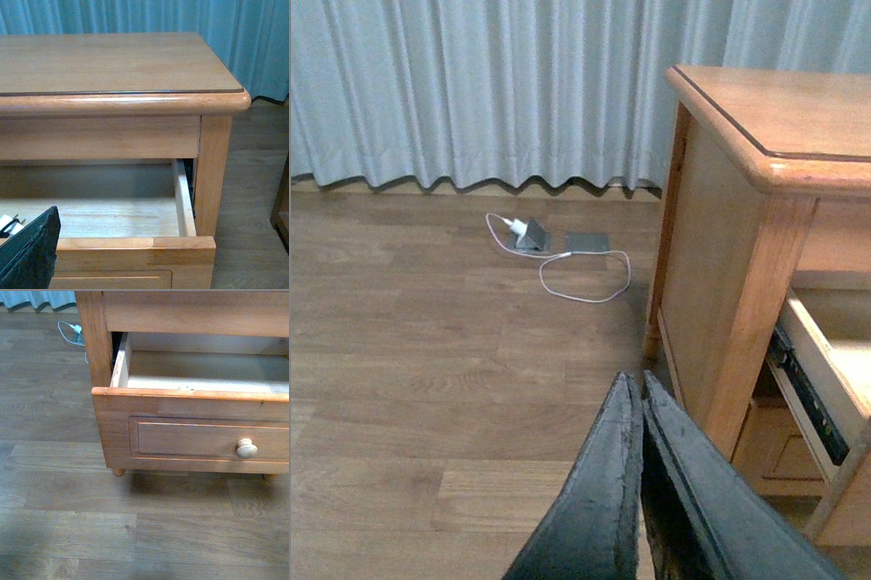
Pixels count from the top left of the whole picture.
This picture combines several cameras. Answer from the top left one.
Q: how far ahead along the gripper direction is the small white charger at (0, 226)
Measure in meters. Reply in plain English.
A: Measured along the approach axis, the fingertips are short of the small white charger at (0, 226) by 0.199 meters.
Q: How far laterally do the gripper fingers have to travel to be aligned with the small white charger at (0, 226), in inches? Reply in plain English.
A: Compared with the fingertips, the small white charger at (0, 226) sits off to the side by 8.0 inches to the left.
